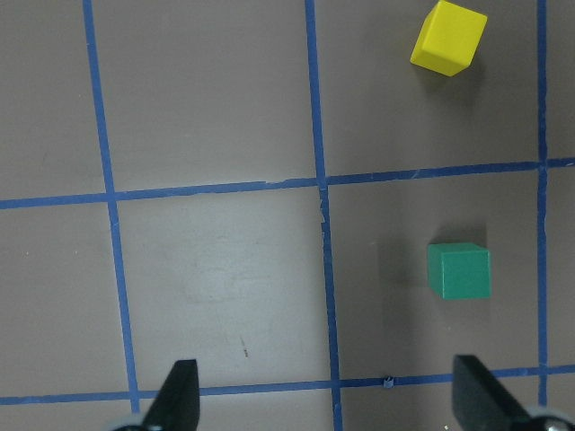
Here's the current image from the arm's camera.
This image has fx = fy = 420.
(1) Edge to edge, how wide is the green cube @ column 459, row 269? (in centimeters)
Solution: 6.7 cm
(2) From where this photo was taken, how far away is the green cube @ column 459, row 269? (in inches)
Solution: 16.6 in
